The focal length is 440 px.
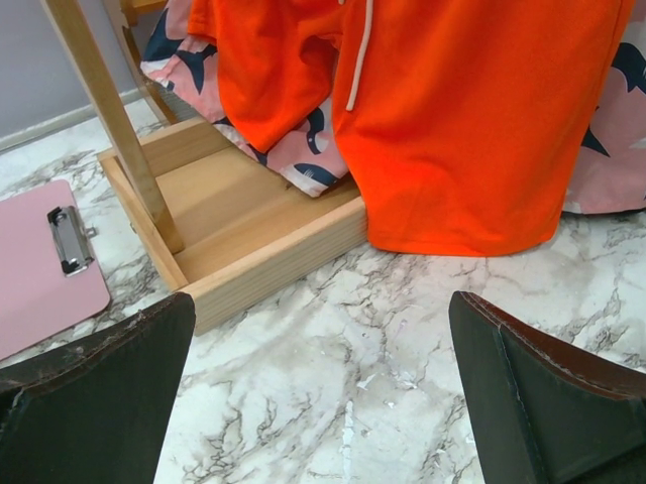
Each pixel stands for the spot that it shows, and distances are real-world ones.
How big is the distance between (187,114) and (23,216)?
0.223 meters

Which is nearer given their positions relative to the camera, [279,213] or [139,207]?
[139,207]

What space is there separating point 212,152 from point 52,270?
21.7cm

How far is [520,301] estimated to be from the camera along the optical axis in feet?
1.304

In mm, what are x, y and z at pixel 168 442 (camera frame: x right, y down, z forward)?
(-118, 153, 335)

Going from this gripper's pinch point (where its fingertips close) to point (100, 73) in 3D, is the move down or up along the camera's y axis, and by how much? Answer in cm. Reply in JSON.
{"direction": "up", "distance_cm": 13.9}

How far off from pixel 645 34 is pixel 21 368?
436 millimetres

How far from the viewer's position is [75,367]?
85 mm

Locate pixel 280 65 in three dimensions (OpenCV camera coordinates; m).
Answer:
(-0.043, -0.180, 0.448)

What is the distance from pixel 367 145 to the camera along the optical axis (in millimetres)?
422

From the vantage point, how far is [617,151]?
1.320 feet

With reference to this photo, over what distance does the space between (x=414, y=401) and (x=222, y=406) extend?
15.3cm

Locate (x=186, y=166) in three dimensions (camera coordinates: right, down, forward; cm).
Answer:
(-16.3, -9.0, 53.4)

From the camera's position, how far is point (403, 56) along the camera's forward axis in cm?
36.3

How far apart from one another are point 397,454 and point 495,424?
24.2 cm

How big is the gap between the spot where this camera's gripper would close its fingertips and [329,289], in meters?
0.269

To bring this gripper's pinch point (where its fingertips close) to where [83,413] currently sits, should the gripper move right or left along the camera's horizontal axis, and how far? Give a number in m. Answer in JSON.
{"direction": "left", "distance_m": 0.047}

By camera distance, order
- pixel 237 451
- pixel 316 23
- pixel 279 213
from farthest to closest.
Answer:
1. pixel 279 213
2. pixel 316 23
3. pixel 237 451

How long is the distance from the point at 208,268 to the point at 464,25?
0.310m

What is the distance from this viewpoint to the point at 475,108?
0.368 m

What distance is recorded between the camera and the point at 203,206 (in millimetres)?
491

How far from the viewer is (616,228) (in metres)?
0.450

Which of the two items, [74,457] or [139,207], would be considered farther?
[139,207]

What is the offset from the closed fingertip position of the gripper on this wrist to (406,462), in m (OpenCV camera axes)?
(0.061, 0.142, 0.167)

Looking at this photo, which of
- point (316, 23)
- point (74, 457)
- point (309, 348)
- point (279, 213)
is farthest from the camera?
point (279, 213)

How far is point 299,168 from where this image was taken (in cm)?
47.8

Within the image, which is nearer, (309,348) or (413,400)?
(413,400)
